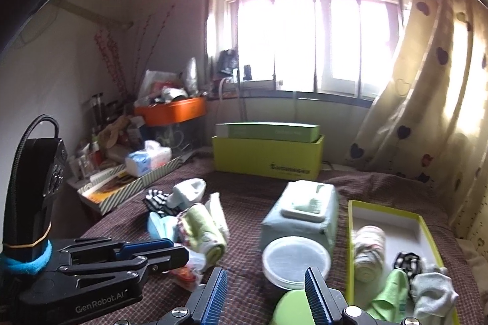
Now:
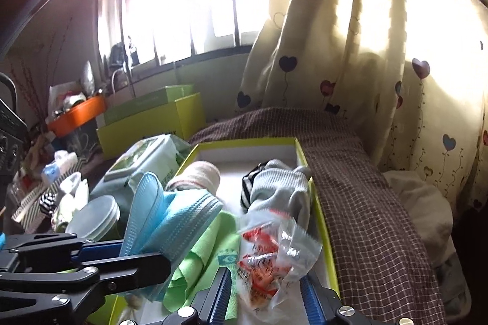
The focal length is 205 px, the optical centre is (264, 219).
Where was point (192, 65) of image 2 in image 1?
[313, 102]
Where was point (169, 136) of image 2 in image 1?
[332, 187]
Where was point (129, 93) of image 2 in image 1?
[238, 106]
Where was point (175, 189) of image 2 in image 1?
[373, 251]
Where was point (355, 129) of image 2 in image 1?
[436, 198]
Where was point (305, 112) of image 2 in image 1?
[413, 183]
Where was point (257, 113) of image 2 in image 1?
[382, 177]
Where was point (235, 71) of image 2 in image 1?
[352, 121]
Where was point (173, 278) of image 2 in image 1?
[377, 319]
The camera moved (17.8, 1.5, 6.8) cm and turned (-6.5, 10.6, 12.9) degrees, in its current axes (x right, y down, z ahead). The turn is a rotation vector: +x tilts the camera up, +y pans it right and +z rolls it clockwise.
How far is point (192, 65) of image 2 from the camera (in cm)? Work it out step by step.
Match in image 1: (313, 102)
Lens distortion: too large to triangulate
Depth ≈ 46.5 cm
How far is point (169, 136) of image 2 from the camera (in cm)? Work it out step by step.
Match in image 1: (332, 187)
Lens distortion: too large to triangulate
Depth ≈ 26.5 cm
